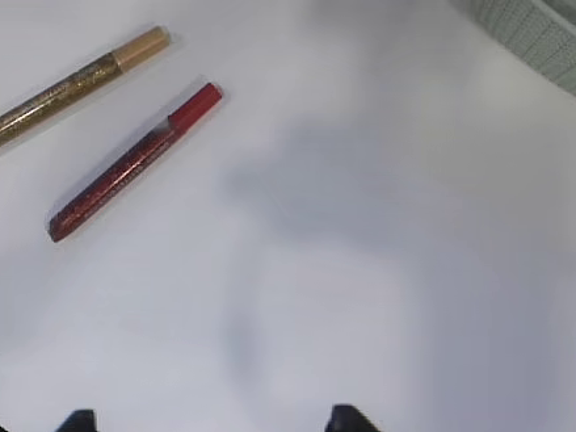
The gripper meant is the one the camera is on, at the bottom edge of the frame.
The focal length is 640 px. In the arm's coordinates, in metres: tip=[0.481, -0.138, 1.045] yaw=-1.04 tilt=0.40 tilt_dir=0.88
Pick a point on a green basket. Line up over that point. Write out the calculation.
Green basket: at (542, 32)
Spot straight below the gripper: (261, 313)
Gap right in the picture ≈ 0.131 m
Gap up in the picture ≈ 0.135 m
Picture right, in the arm's axes = (cos(yaw), sin(yaw)) = (cos(-1.04), sin(-1.04)) = (0.506, -0.862)
Picture up, in the arm's axes = (-sin(yaw), cos(yaw)) = (0.862, 0.506)
Move = gap right · picture right + gap up · picture up = 0.131 · (0.506, -0.862) + 0.135 · (0.862, 0.506) = (0.183, -0.045) m
Target = tip + move = (0.481, -0.138) + (0.183, -0.045) = (0.664, -0.183) m
Length of the move = √(0.183² + (-0.045)²) = 0.188 m
Lined up before moving (within 0.02 m)? 0.188 ≥ 0.02, so no
